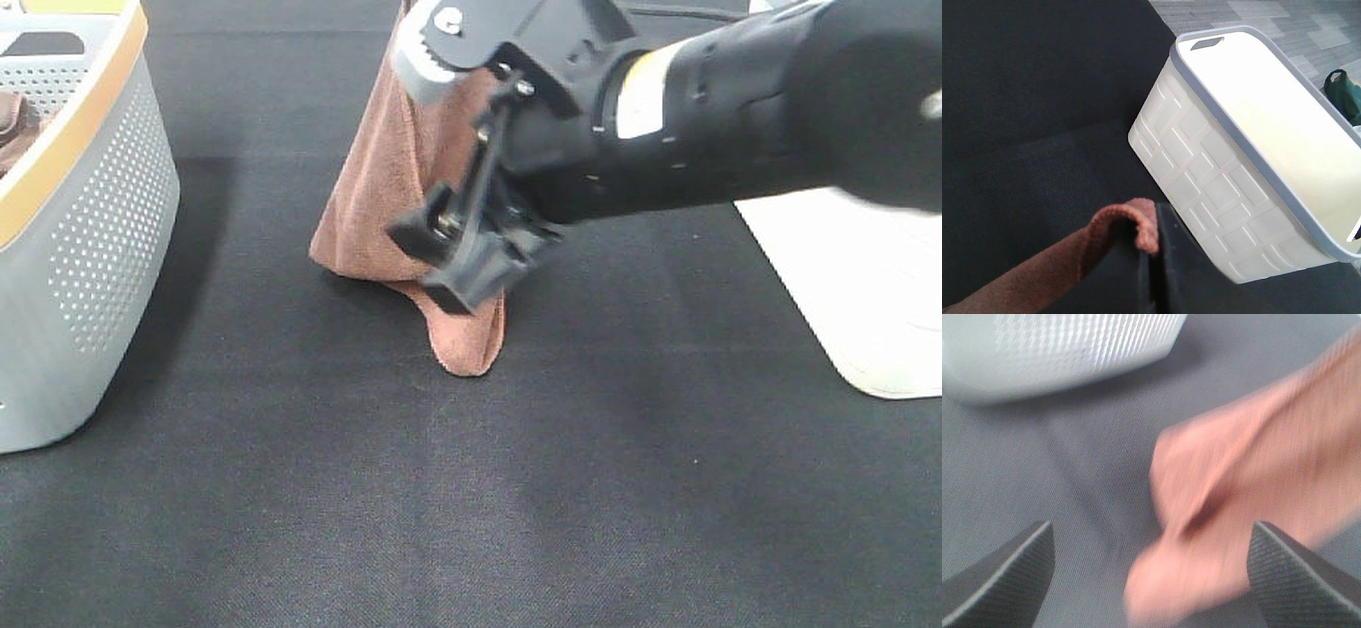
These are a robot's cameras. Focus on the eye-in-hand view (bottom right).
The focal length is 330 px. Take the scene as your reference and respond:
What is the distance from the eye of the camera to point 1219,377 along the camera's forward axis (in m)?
0.476

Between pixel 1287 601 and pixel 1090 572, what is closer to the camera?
pixel 1287 601

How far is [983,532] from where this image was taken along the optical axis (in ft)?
0.911

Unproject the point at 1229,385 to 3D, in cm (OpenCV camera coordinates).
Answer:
(11.1, -10.7, 47.2)

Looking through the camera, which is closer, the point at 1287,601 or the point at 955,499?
the point at 1287,601

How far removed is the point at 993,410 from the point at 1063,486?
10.2 centimetres

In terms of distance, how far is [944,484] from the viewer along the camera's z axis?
28.2cm

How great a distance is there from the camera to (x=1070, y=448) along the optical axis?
0.343 m

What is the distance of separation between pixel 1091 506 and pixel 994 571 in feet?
0.803

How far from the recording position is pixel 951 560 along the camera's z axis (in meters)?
0.261

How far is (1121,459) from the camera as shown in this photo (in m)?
0.360

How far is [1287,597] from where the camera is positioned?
9.2 centimetres

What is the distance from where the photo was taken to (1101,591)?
11.22 inches

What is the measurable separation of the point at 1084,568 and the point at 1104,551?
0.023 metres

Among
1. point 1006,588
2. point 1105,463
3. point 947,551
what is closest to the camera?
point 1006,588

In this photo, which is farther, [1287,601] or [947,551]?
[947,551]

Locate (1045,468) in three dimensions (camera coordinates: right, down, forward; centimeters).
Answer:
(-10.4, 0.9, 32.4)

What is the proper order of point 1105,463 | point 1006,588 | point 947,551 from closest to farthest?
point 1006,588 < point 947,551 < point 1105,463

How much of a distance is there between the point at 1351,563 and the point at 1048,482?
0.367 metres

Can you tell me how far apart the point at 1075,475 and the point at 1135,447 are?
7.6 centimetres

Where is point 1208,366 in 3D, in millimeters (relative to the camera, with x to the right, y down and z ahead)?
(83, -137, 482)

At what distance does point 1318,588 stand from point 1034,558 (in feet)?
0.259

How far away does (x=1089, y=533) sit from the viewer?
310 mm
